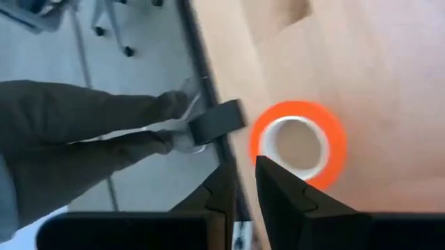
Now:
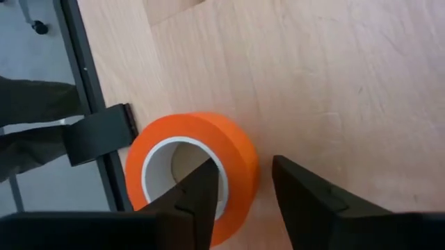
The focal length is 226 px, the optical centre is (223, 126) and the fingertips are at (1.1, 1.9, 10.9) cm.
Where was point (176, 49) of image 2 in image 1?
[274, 59]
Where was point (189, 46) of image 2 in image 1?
[284, 56]
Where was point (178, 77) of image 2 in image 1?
[276, 79]
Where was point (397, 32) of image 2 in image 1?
out of view
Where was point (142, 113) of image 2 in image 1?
[249, 107]
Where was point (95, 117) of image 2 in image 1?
[213, 111]
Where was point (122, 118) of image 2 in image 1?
[234, 111]
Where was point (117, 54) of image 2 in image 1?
[230, 65]
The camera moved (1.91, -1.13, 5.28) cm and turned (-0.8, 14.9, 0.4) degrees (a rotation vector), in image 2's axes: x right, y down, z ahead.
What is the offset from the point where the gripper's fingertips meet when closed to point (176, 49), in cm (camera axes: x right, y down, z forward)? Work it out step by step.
In image 1: (274, 59)
Lens distortion: small
With the camera's turn undone = (274, 59) rotated by (0.8, -14.9, -0.4) degrees = (214, 57)
Disparity in x = 214 - 176 = 38 px
Pixels from centre = 214 - 223 = -9 px
Depth = (focal length · move right - pixels from centre · move ahead) / disparity = (226 · 1.91 - (-9) · 5.28) / 38 = (431.66 - (-47.52)) / 38 = 479.18 / 38 = 12.6 cm
Right of the camera = (x - centre x) · depth / focal length = (176 - 223) · 12.6 / 226 = -2.6 cm
Down from the camera = (y - centre y) · depth / focal length = (49 - 126) · 12.6 / 226 = -4.3 cm
From the fingertips = (right, down, depth) - fingertips = (-2.6, -4.3, 12.6) - (1.1, 1.9, 10.9) = (-3.7, -6.2, 1.7) cm
Between the fingers? no
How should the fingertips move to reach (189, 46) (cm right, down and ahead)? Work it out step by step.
In image 1: (284, 56)
Lens distortion: small
With the camera's turn undone = (284, 56) rotated by (0.8, -14.9, -0.4) degrees = (223, 55)
Disparity in x = 223 - 189 = 34 px
Pixels from centre = 223 - 223 = 0 px
Depth = (focal length · move right - pixels from centre · move ahead) / disparity = (226 · 1.91 - 0 · 5.28) / 34 = (431.66 - 0) / 34 = 431.66 / 34 = 12.7 cm
Right of the camera = (x - centre x) · depth / focal length = (189 - 223) · 12.7 / 226 = -1.9 cm
Down from the camera = (y - centre y) · depth / focal length = (46 - 126) · 12.7 / 226 = -4.5 cm
From the fingertips = (right, down, depth) - fingertips = (-1.9, -4.5, 12.7) - (1.1, 1.9, 10.9) = (-3.0, -6.4, 1.8) cm
Between the fingers? no
